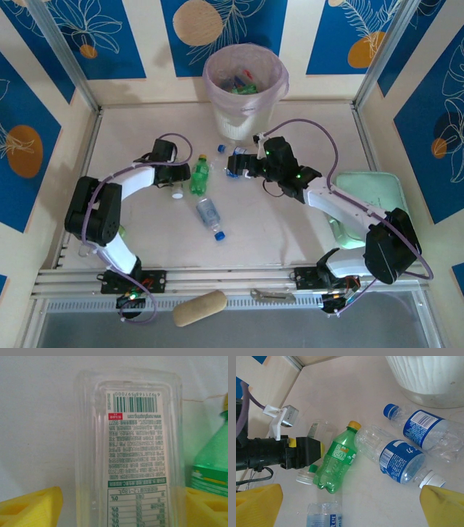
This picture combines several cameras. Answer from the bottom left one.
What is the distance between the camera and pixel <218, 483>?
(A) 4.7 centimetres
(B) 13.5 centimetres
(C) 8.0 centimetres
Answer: C
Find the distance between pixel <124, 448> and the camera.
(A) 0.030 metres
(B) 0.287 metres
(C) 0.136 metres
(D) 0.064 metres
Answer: D
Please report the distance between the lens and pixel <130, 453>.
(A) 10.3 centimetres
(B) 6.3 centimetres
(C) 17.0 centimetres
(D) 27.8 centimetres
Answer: B
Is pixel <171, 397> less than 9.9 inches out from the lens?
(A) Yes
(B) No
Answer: A
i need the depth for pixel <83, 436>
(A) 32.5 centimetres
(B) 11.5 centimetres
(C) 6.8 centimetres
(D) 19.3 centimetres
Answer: B
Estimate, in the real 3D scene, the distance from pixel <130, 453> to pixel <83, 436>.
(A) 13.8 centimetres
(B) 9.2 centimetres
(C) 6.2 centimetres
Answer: C
